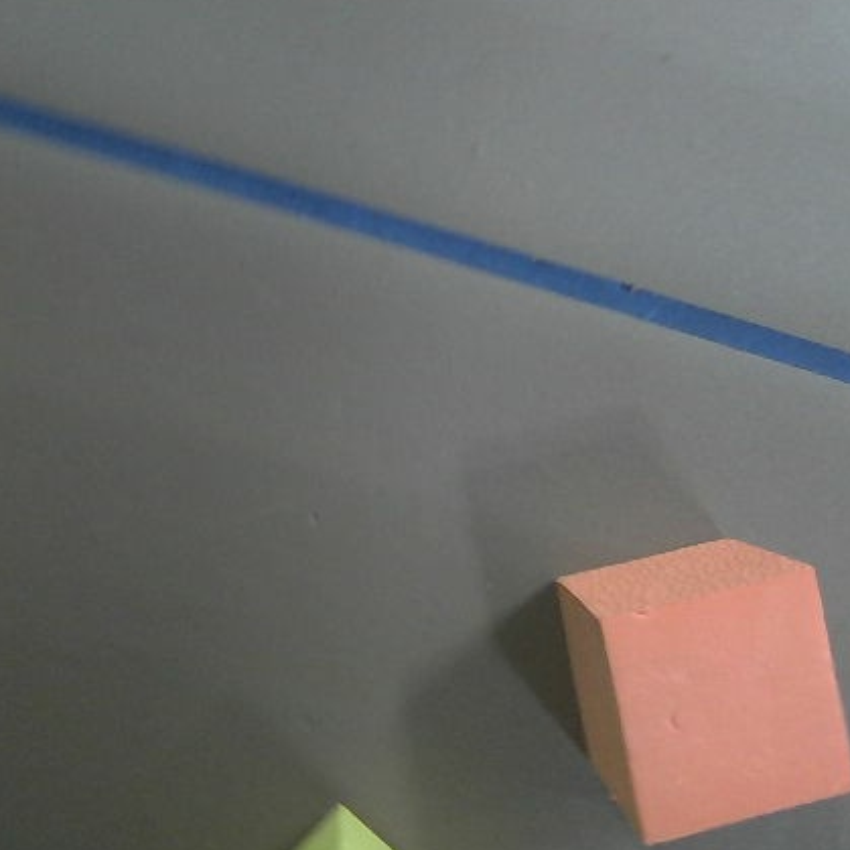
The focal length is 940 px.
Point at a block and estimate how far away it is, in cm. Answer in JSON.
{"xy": [702, 666], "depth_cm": 24.9}
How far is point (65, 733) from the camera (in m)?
0.292
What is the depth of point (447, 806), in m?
0.302
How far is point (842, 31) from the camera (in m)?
0.318
